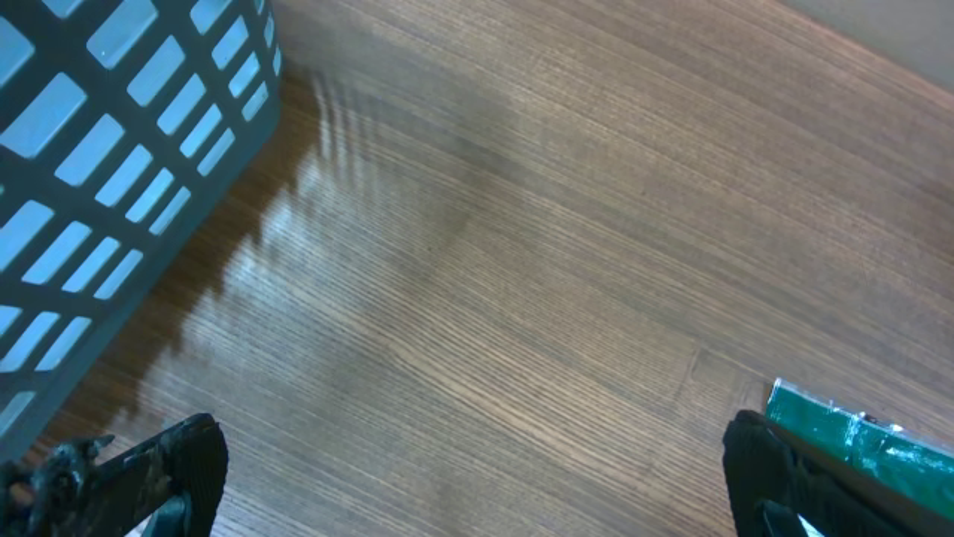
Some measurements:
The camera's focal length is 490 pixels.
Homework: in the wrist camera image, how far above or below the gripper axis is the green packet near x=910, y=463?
down 0.159 metres
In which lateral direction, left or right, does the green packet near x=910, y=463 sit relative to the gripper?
right
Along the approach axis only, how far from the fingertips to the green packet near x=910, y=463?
0.138 metres
